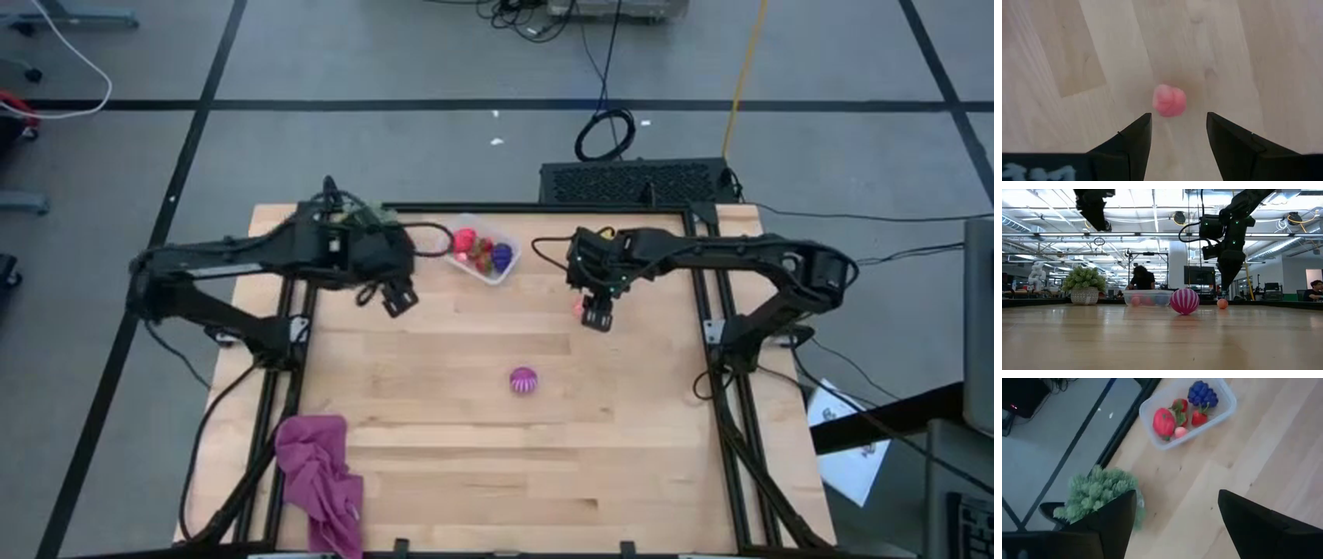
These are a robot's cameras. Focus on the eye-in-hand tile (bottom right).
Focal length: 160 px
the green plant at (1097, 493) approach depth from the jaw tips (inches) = 4.9
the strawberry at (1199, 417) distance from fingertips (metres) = 0.255
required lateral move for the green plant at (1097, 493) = left
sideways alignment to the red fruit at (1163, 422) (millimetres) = 11 left
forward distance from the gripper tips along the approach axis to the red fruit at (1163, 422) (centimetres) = 24.5
